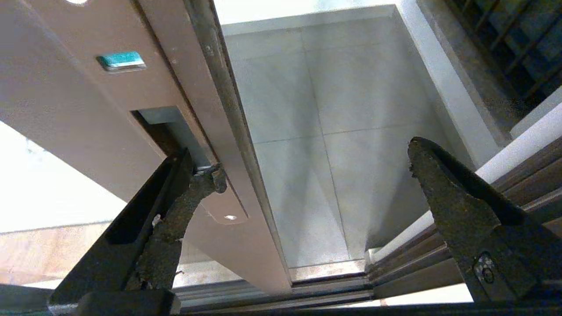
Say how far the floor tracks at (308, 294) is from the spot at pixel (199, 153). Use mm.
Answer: 1036
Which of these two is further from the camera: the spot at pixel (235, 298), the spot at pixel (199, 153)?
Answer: spot at pixel (235, 298)
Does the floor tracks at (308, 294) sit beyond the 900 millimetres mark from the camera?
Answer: Yes.
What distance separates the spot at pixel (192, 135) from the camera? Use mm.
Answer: 231
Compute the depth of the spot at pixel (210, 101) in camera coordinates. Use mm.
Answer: 214
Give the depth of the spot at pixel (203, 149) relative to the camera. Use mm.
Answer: 244
